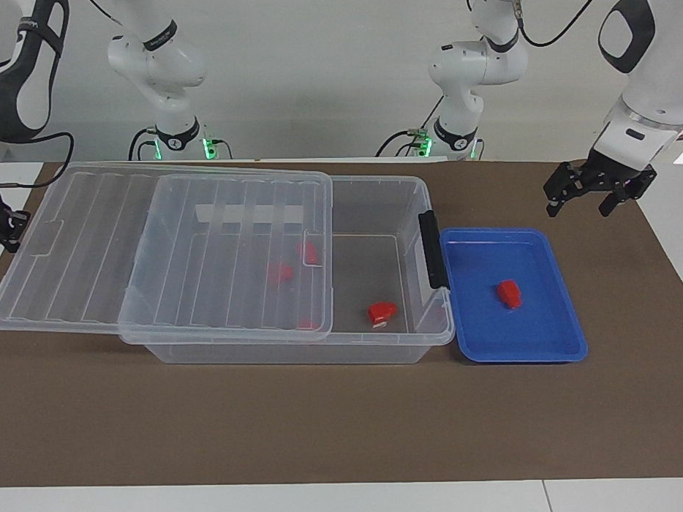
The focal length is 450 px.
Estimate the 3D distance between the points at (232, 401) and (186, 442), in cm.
10.4
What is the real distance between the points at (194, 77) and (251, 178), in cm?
34.3
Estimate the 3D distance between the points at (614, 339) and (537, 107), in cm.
125.7
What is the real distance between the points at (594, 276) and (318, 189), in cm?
67.8
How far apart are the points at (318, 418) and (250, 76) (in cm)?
133.4
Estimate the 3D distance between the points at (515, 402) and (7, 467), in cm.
93.8
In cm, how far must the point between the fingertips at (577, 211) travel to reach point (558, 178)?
10.4
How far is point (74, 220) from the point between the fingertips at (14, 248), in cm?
11.5
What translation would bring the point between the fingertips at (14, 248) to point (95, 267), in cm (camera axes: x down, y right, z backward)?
3.4, 17.1, 3.9
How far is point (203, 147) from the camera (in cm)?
134.3
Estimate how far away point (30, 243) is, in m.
0.817
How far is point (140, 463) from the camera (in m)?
0.797
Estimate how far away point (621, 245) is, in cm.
110.7
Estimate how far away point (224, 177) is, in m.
0.965
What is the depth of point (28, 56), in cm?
64.1
